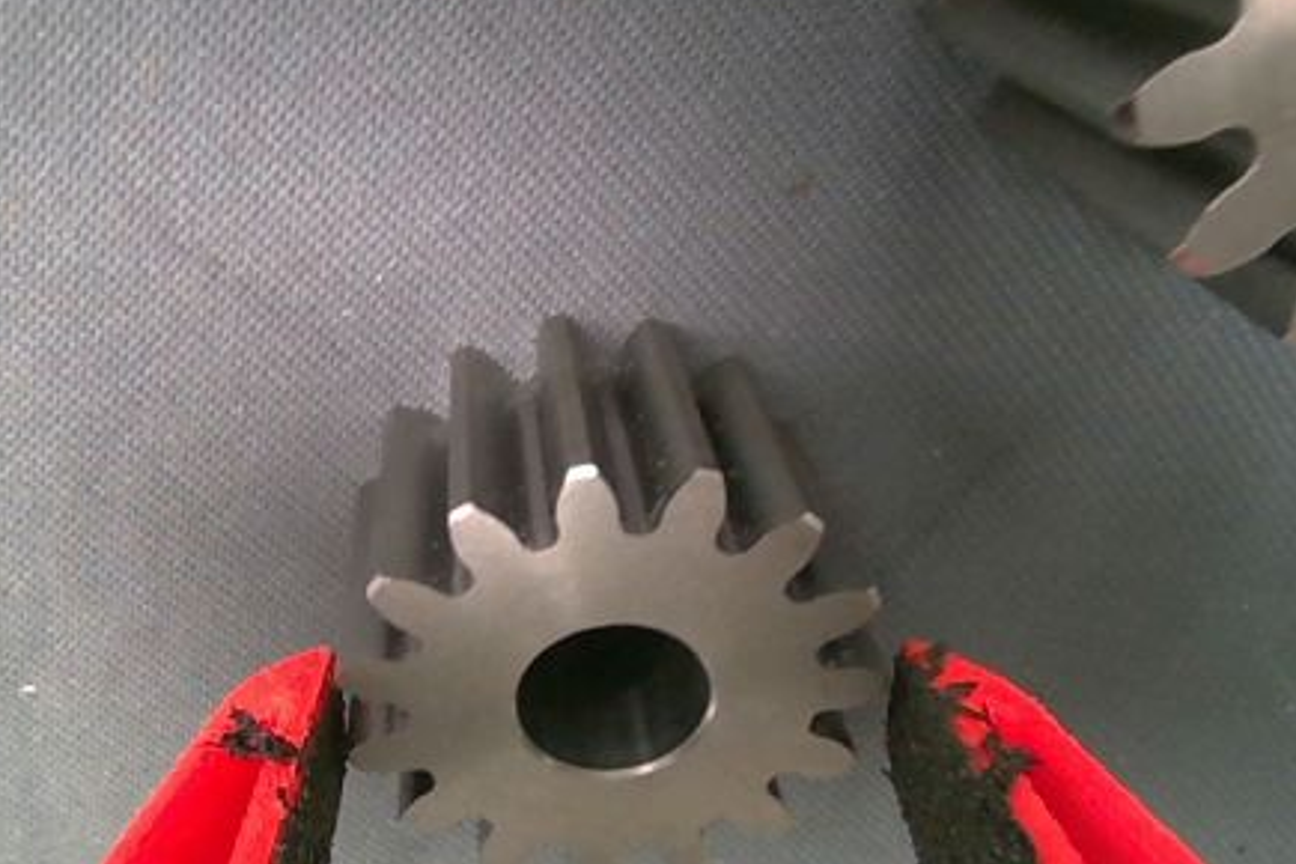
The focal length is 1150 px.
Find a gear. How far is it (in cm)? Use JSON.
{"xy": [606, 674], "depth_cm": 9.7}
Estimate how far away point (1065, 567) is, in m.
0.11
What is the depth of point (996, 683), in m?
0.08
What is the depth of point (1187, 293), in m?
0.10
